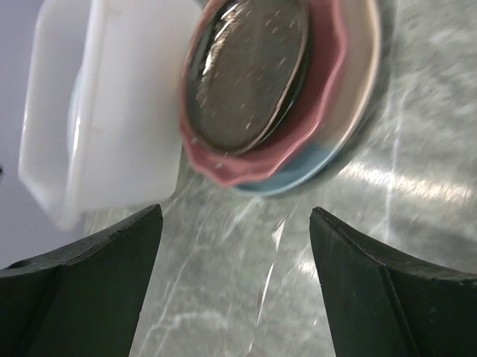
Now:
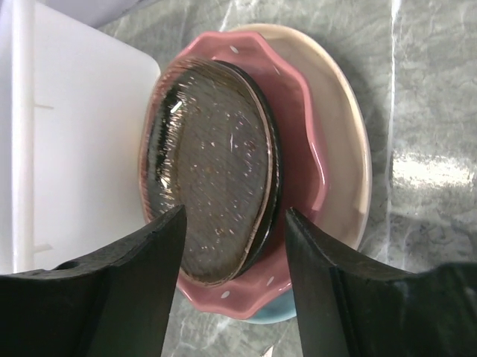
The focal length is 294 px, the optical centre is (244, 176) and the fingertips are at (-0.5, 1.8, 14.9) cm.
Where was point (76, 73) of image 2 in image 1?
out of view
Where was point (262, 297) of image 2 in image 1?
[282, 156]
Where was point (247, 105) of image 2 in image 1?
[289, 5]
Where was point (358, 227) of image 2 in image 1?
[366, 90]
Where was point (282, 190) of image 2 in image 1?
[307, 72]
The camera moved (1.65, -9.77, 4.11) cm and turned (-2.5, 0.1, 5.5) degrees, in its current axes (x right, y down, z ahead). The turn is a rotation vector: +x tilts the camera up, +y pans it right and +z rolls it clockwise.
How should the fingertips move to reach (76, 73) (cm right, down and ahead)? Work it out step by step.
Match in image 1: out of view, so can't triangulate
Estimated depth ≈ 23.4 cm
Right of the camera ≈ -13.5 cm
Down from the camera ≈ -8.4 cm
Offset = (right, down, depth) - fingertips = (-13.5, -8.4, 23.4) - (-0.5, 1.8, 14.9) = (-13.0, -10.2, 8.5) cm
Between the fingers? no
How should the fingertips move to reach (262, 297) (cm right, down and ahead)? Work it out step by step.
Match in image 1: (282, 156)
Lens distortion: small
Corrected for the turn = (282, 156) rotated by (2.5, -0.1, -5.5) degrees = (279, 140)
Shift in y = 140 - 297 = -157 px
Pixels from centre = 140 - 176 = -36 px
Depth = (focal length × move down - pixels from centre × move ahead) / shift = (294 × (-9.77) - (-36) × 4.11) / (-157) = (-2872.38 - (-147.96)) / (-157) = -2724.42 / (-157) = 17.4 cm
Right of the camera = (x - centre x) × depth / focal length = (262 - 244) × 17.4 / 294 = 1.1 cm
Down from the camera = (y - centre y) × depth / focal length = (297 - 176) × 17.4 / 294 = 7.2 cm
Offset = (right, down, depth) - fingertips = (1.1, 7.2, 17.4) - (-0.5, 1.8, 14.9) = (1.6, 5.4, 2.5) cm
Between the fingers? no
